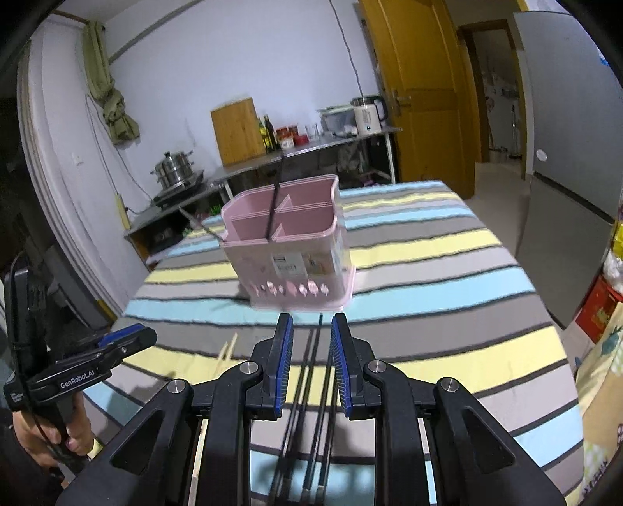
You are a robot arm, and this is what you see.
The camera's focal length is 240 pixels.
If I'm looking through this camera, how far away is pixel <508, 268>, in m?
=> About 0.241 metres.
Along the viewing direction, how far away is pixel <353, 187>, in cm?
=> About 146.8 centimetres from the camera.
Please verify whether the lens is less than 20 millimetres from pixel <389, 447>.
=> No
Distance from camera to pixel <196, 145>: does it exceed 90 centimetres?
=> Yes
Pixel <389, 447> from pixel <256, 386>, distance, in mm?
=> Roughly 48 millimetres.
